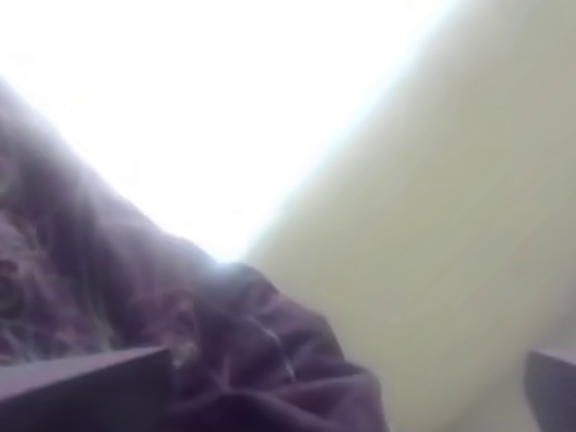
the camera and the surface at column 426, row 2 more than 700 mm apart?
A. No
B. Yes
A
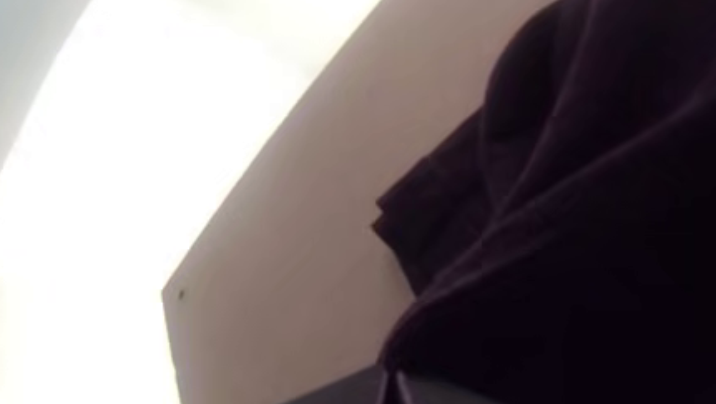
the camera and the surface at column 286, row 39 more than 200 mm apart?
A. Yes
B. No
A
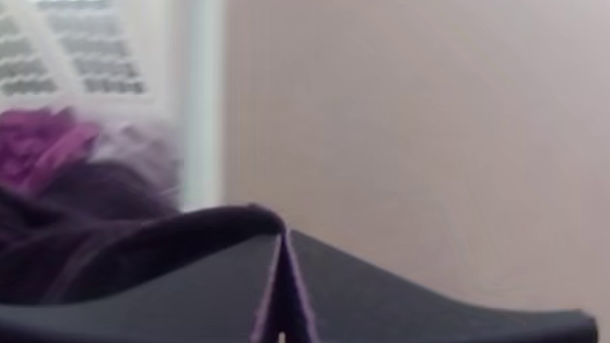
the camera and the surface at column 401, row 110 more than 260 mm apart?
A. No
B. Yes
B
